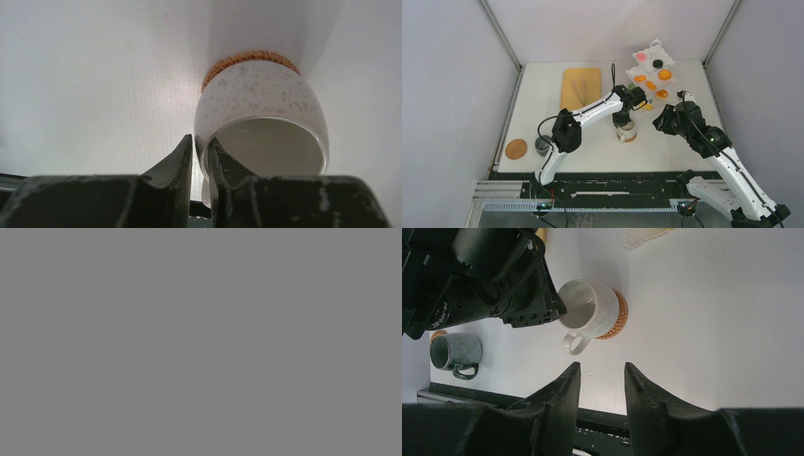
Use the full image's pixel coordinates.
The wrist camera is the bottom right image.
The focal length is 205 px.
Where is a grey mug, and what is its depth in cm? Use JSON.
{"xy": [454, 351], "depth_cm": 46.9}
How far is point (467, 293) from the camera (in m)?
0.162
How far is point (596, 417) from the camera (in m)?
0.408
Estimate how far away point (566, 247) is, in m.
0.425
